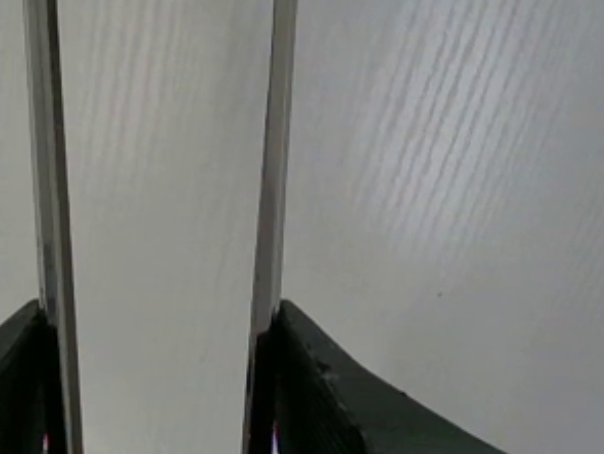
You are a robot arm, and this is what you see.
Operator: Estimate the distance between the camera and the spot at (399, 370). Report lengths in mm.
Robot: Approximately 308 mm.
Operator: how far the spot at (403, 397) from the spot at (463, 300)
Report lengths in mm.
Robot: My estimate is 201 mm.
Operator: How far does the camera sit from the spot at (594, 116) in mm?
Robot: I'd say 274 mm.
